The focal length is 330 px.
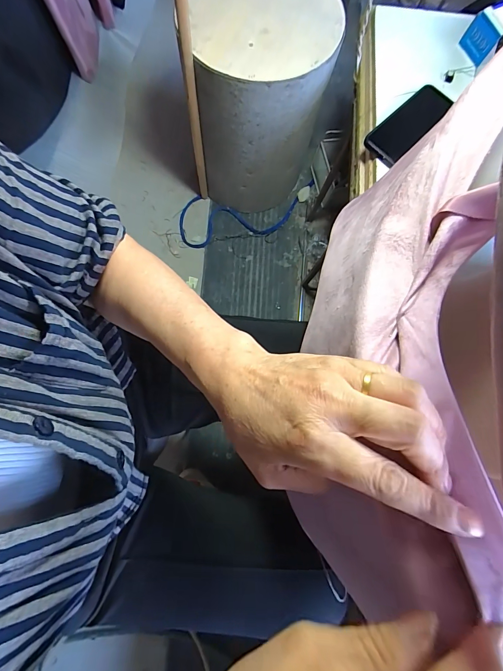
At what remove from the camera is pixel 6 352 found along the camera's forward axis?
0.575 ft

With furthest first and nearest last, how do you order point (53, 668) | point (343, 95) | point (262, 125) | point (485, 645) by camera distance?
point (343, 95), point (53, 668), point (262, 125), point (485, 645)

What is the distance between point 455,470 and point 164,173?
100.9cm

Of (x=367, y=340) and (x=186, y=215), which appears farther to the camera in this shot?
(x=186, y=215)

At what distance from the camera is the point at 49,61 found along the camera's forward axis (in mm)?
603

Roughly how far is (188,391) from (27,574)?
0.712 ft

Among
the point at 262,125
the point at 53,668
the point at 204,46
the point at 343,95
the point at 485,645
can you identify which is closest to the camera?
the point at 485,645

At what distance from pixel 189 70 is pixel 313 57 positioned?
0.205 metres

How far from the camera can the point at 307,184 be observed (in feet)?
3.079

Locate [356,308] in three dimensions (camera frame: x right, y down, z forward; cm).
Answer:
(7.6, -2.0, 23.8)

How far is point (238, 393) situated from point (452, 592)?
0.131m

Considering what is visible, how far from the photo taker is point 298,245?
0.911 m

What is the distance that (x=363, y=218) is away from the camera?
30.0 centimetres

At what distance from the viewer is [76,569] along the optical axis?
0.700 ft

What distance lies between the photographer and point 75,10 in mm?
604

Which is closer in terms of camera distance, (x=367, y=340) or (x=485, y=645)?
(x=485, y=645)

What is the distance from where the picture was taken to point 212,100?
56.6 centimetres

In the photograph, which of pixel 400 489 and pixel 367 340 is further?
pixel 367 340

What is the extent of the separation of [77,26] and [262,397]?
2.923ft

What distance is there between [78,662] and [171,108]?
1420 mm

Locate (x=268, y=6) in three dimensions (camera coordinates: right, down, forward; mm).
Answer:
(29, -560, 514)

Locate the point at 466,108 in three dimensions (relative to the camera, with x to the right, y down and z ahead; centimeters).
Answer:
(13.9, -14.9, 20.6)

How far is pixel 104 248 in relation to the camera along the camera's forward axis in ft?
0.850
